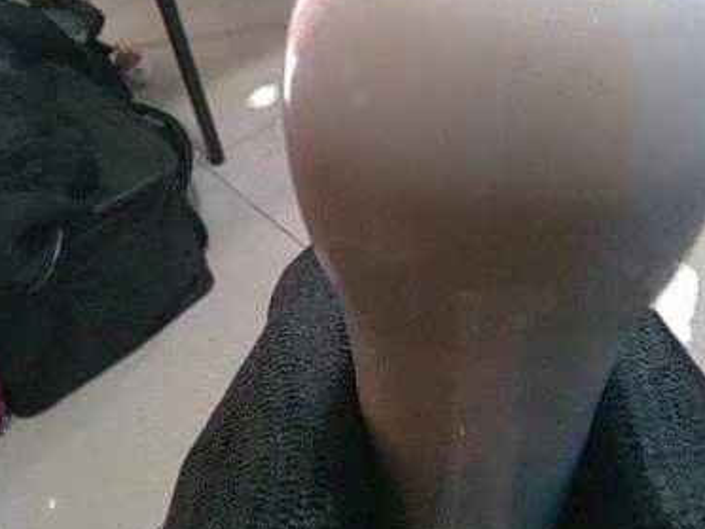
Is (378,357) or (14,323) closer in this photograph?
(378,357)

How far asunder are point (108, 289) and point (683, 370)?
98.1 cm

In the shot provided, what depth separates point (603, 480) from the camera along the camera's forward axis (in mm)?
65

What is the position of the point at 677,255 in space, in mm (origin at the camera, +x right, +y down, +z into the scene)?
(24, -1, 57)

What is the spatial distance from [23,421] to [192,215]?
0.354 m

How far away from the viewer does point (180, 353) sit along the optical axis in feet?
3.499

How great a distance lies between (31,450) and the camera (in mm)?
1001

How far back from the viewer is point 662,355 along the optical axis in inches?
2.71

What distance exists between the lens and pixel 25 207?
2.894ft

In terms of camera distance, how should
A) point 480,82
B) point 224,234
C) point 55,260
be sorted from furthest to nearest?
point 224,234 → point 55,260 → point 480,82

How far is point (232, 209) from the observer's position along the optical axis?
1249 millimetres

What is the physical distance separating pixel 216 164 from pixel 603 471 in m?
1.304

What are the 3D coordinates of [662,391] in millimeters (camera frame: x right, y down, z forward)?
(26, 11, 65)

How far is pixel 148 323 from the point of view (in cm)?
107.4

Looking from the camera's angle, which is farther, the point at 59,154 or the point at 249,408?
the point at 59,154

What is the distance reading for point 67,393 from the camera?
3.416 ft

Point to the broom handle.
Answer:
(499,258)

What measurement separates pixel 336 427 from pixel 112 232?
939mm
